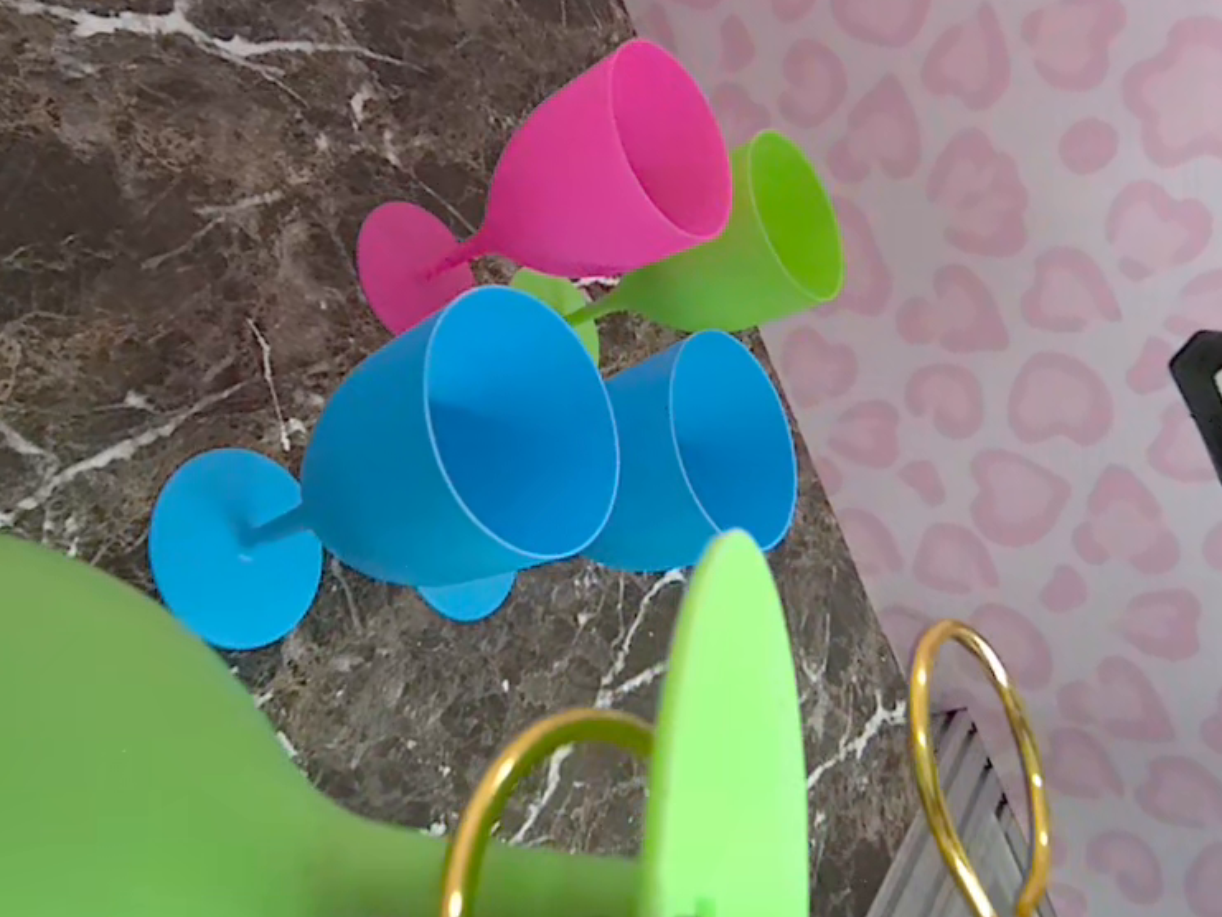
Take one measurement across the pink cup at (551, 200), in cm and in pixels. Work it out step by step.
Physical size ~ 18.5 cm
Opposite edges: (366, 293), (714, 119)
Apparent size = sqrt((714 - 366)**2 + (293 - 119)**2) = 389 px
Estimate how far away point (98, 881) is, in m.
0.125
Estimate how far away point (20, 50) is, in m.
0.434
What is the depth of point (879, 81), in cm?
80.4
